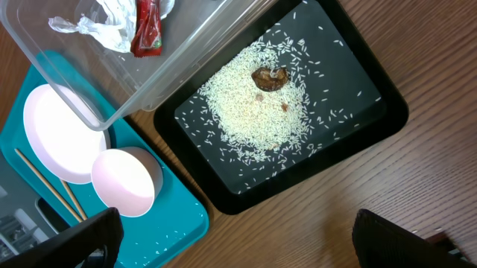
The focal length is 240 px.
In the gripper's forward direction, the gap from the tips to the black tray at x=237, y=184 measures 23.7cm.
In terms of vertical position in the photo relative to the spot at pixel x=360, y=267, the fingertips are further up.
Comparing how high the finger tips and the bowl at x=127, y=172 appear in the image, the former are lower.
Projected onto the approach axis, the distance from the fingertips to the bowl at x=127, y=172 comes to 27.4cm.
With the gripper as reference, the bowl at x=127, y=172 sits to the left.
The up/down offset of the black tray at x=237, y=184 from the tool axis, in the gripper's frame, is 15.9cm down.
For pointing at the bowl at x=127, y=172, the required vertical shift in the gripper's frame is down.
